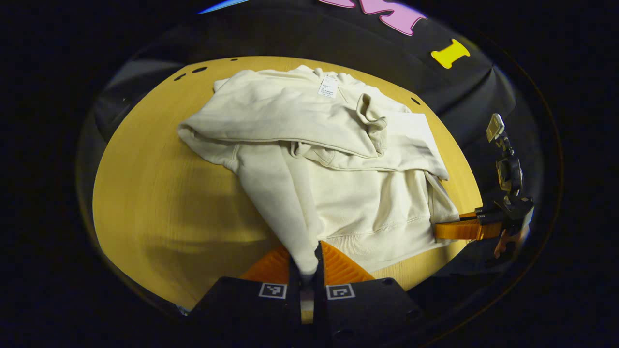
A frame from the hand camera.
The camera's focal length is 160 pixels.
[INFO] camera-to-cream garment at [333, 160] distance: 18.6 centimetres
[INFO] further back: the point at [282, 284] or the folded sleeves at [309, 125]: the folded sleeves at [309, 125]
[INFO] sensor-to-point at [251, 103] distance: 19.8 centimetres
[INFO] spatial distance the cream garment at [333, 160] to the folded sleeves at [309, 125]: 5.8 centimetres
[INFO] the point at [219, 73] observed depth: 27.5 centimetres
